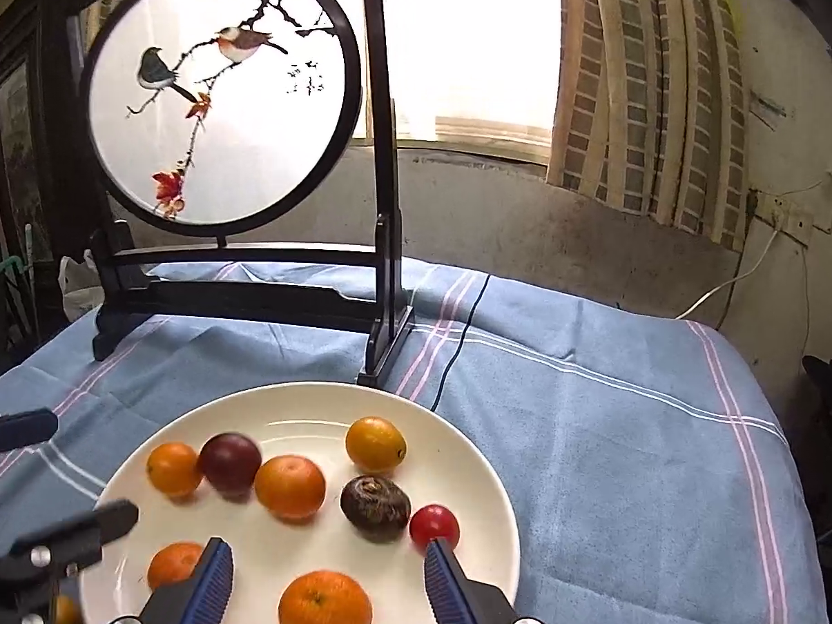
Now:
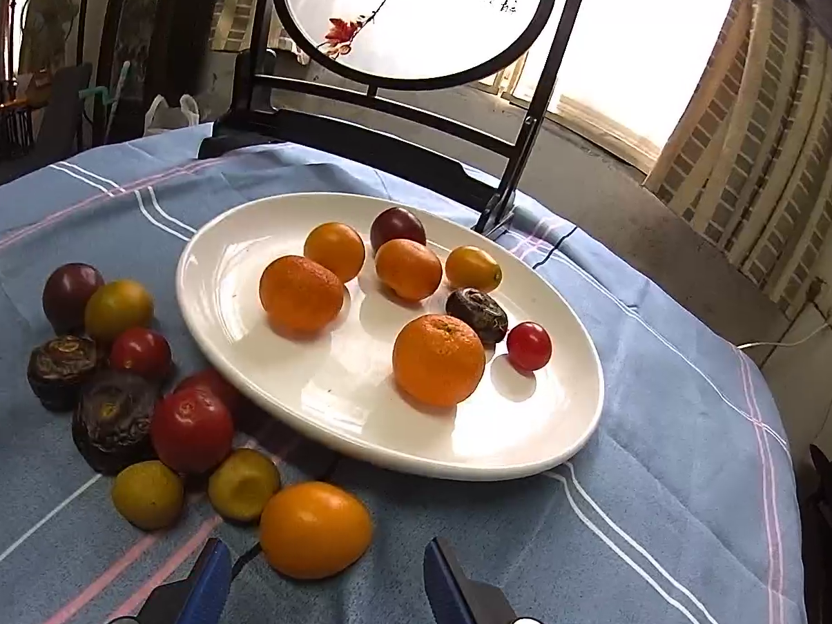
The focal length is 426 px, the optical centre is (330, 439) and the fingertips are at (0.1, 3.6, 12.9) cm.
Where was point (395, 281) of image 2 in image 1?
[278, 509]
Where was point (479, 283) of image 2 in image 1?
[376, 459]
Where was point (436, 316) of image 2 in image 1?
[312, 568]
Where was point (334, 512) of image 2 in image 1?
out of view
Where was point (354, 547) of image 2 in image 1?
out of view
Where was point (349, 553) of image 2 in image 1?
out of view
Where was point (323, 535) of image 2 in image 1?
out of view
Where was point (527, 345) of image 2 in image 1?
[429, 534]
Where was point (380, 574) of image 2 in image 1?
out of view
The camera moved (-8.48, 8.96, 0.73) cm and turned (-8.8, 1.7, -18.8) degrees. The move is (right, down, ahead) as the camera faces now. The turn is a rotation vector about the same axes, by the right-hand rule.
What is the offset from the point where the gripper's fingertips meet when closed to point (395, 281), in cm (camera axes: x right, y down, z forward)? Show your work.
Same point in image 1: (278, 509)
Lens distortion: too large to triangulate
Estimated depth ≈ 23.9 cm
Right of the camera ≈ 3.9 cm
Down from the camera ≈ -9.4 cm
From the fingertips = (right, down, depth) − fingertips = (3.9, -9.4, 23.9) − (0.1, 3.6, 12.9) = (3.8, -13.0, 11.0) cm
Between the fingers? no
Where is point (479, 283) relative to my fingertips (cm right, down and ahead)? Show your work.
Same point in image 1: (376, 459)
Lens distortion: too large to triangulate
Estimated depth ≈ 26.4 cm
Right of the camera ≈ 10.2 cm
Down from the camera ≈ -10.6 cm
From the fingertips = (right, down, depth) − fingertips = (10.2, -10.6, 26.4) − (0.1, 3.6, 12.9) = (10.1, -14.2, 13.5) cm
Between the fingers? no
